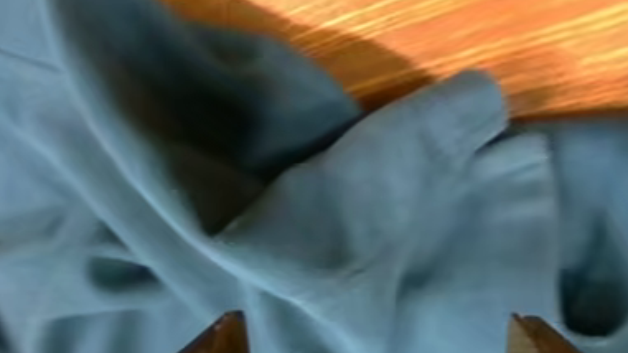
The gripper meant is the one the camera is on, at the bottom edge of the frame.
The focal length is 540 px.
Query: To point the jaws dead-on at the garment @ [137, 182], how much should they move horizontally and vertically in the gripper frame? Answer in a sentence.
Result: You'd move 10.0 centimetres to the left and 3.0 centimetres down.
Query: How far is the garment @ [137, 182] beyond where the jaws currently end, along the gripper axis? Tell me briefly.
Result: Close to 11.1 centimetres.
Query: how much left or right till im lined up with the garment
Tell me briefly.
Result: 10.0 centimetres to the left, roughly.
